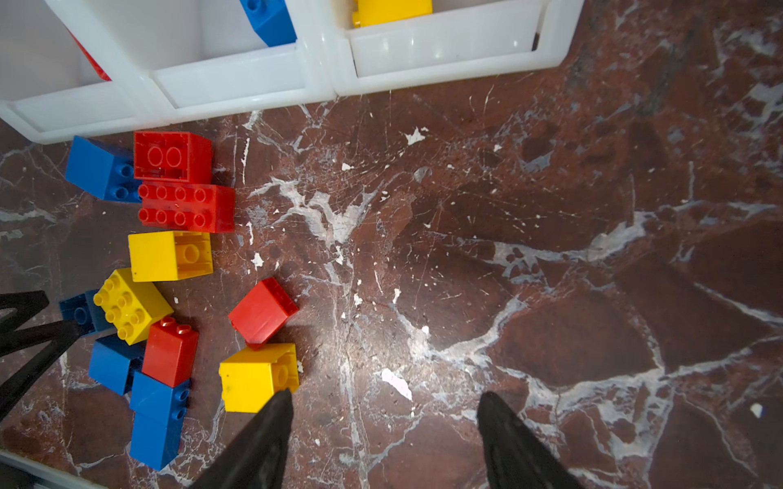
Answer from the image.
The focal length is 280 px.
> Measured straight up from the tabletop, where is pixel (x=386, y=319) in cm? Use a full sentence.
Measured up from the tabletop, pixel (x=386, y=319) is at 0.0 cm.
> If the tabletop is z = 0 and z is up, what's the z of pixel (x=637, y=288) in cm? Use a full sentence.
Measured up from the tabletop, pixel (x=637, y=288) is at 0.0 cm.
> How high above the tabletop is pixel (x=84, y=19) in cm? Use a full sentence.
Measured up from the tabletop, pixel (x=84, y=19) is at 7.3 cm.
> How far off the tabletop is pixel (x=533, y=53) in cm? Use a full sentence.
Relative to the tabletop, the height of pixel (x=533, y=53) is 3.3 cm.
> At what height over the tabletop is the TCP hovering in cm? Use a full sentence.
The tool tip's height over the tabletop is 9.7 cm.
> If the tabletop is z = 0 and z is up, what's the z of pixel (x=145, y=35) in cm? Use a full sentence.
Measured up from the tabletop, pixel (x=145, y=35) is at 4.8 cm.
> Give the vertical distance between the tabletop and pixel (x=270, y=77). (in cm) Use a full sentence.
Relative to the tabletop, the height of pixel (x=270, y=77) is 3.9 cm.
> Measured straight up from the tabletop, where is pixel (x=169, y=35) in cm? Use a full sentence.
Relative to the tabletop, the height of pixel (x=169, y=35) is 3.1 cm.
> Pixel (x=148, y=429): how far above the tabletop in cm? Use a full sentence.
Pixel (x=148, y=429) is 1.6 cm above the tabletop.
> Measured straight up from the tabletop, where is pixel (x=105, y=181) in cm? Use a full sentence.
Relative to the tabletop, the height of pixel (x=105, y=181) is 3.1 cm.
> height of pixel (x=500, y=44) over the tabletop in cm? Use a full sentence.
Measured up from the tabletop, pixel (x=500, y=44) is at 3.6 cm.
